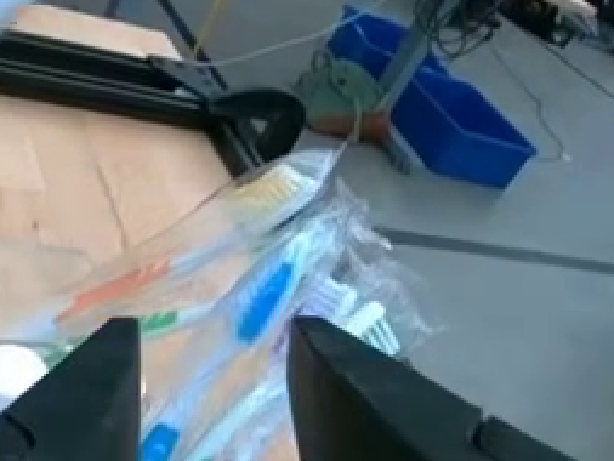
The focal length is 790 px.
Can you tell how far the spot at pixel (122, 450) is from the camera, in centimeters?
7.8 centimeters
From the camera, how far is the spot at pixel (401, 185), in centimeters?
289.1 centimeters
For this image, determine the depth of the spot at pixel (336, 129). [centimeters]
299.2 centimeters
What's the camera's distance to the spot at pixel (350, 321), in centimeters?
21.4 centimeters
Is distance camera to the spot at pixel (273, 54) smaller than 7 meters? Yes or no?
yes
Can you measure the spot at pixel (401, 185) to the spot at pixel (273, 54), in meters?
0.817 meters
